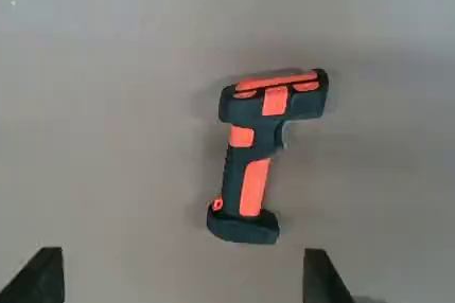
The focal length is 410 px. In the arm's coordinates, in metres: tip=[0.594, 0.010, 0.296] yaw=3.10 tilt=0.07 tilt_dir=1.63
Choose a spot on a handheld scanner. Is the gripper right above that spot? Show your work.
Handheld scanner: at (254, 158)
Going straight down, the gripper lands at: (202, 113)
Gap right in the image ≈ 0.052 m
Gap up in the image ≈ -0.037 m
Image right, in the arm's axes = (cos(yaw), sin(yaw)) = (cos(3.10), sin(3.10)) = (-0.999, 0.042)
Image up, in the arm's axes = (-sin(yaw), cos(yaw)) = (-0.042, -0.999)
Move = gap right × image right + gap up × image up = 0.052 × (-0.999, 0.042) + (-0.037) × (-0.042, -0.999) = (-0.050, 0.039) m
Goal = tip + move = (0.594, 0.010) + (-0.050, 0.039) = (0.544, 0.049) m
Distance to move = √((-0.050)² + 0.039²) = 0.063 m
Lined up (within 0.02 m)? 0.063 ≥ 0.02, so no
